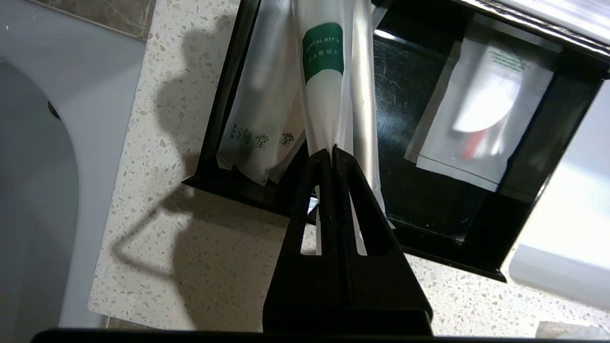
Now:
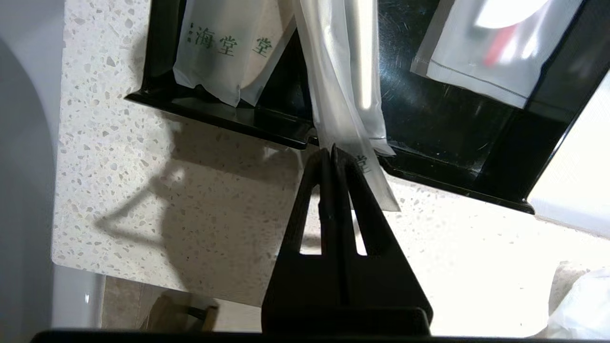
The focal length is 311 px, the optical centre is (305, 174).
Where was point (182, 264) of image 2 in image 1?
[202, 314]
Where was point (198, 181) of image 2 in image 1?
[223, 241]
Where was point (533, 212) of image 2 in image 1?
[505, 281]
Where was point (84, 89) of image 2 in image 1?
[138, 163]
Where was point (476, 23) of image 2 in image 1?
[454, 127]
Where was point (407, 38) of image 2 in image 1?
[400, 134]
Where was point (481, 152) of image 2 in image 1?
[463, 225]
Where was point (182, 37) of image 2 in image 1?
[225, 133]
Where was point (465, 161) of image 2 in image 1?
[450, 232]
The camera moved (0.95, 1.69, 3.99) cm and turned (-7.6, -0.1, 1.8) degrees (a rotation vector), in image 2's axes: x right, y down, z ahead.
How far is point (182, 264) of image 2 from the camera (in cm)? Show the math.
In image 1: (202, 314)
Lens distortion: small
Corrected for the turn = (202, 314) rotated by (7.6, 0.1, -1.8) degrees = (211, 270)
Parallax in x = 211 - 182 = 29 px
Pixels from centre = 211 - 305 = -94 px
Depth = (focal length × move right - pixels from centre × move ahead) / parallax = (311 × 0.95 - (-94) × 3.99) / 29 = (295.45 - (-375.06)) / 29 = 670.51 / 29 = 23.1 cm
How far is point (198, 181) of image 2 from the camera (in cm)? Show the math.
In image 1: (223, 241)
Lens distortion: small
Corrected for the turn = (223, 241) rotated by (7.6, 0.1, -1.8) degrees = (227, 201)
Parallax in x = 227 - 198 = 29 px
Pixels from centre = 227 - 305 = -78 px
Depth = (focal length × move right - pixels from centre × move ahead) / parallax = (311 × 0.95 - (-78) × 3.99) / 29 = (295.45 - (-311.22)) / 29 = 606.67 / 29 = 20.9 cm
